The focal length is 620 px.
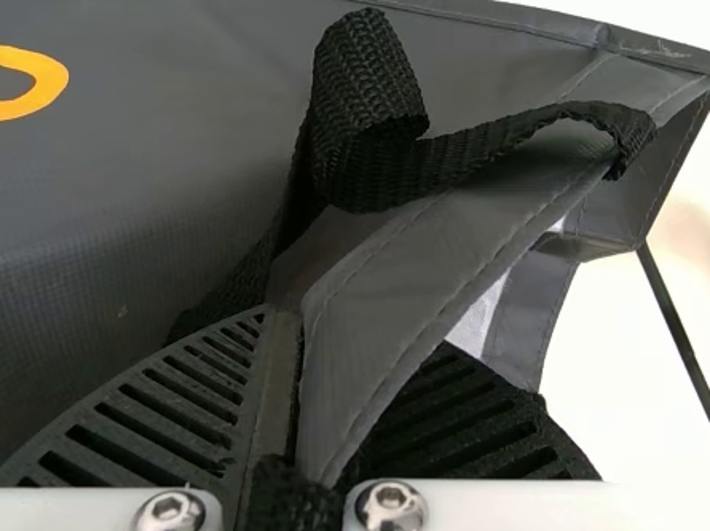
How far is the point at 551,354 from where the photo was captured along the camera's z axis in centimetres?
42.9

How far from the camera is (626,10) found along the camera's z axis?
531mm

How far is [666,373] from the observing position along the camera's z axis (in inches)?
18.62

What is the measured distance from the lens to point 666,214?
54.8 cm

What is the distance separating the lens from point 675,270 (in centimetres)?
52.6

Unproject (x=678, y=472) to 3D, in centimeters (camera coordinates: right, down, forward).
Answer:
(23.3, 14.9, 44.2)

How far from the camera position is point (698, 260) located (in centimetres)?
54.4

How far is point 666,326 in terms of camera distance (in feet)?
1.618

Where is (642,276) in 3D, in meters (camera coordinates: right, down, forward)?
(0.234, 0.009, 0.503)

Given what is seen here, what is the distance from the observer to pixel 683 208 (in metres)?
0.564

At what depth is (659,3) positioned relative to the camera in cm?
53.6

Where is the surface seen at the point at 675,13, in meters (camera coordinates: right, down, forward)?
(0.290, -0.228, 0.558)
